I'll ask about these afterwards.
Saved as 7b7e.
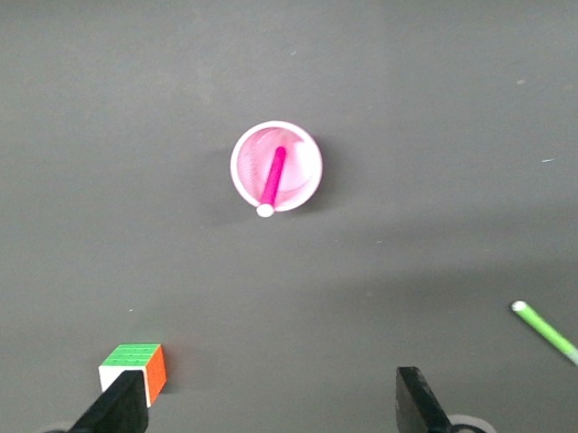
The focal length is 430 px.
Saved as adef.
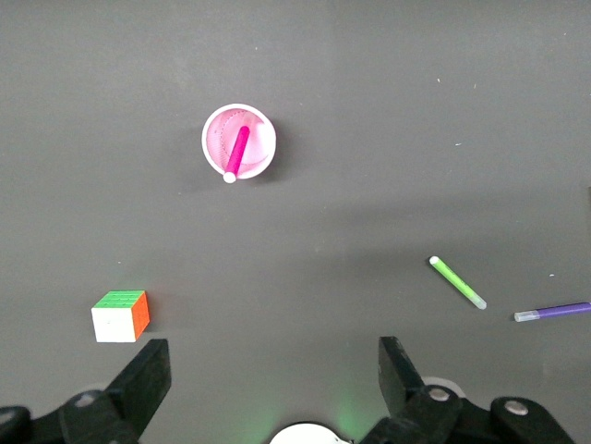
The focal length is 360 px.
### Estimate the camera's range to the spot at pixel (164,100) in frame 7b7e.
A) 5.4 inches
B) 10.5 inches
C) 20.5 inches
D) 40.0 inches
C)

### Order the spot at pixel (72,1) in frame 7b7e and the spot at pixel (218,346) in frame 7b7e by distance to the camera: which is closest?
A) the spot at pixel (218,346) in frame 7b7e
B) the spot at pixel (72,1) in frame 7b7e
B)

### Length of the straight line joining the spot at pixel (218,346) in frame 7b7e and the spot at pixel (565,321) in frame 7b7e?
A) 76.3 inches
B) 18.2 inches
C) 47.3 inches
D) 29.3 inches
B)

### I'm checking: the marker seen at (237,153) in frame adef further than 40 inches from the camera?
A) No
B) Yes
A)

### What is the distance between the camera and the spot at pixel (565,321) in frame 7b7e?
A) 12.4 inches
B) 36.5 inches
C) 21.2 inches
C)

